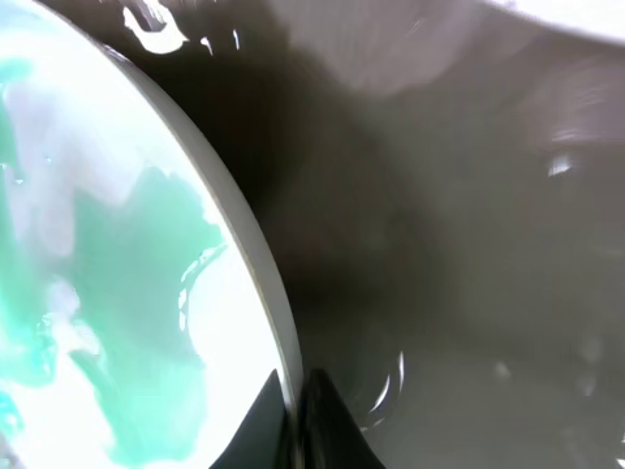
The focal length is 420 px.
Q: Distance of the spot at pixel <453, 46> from the lens, in inches? Just the number.
A: 3.4
Q: Distance of the spot at pixel <501, 143> from the lens, in inches? Just the number.
A: 3.5
Q: Distance of the spot at pixel <573, 128> from the lens, in inches? Just the number.
A: 3.3
Q: Distance of the spot at pixel <457, 203> from the lens, in inches? Just the number.
A: 3.7
Q: Distance of the spot at pixel <304, 236> from the lens, in inches? Just the number.
A: 4.3
Q: Distance of the spot at pixel <235, 54> from the lens, in inches? Just the number.
A: 4.1
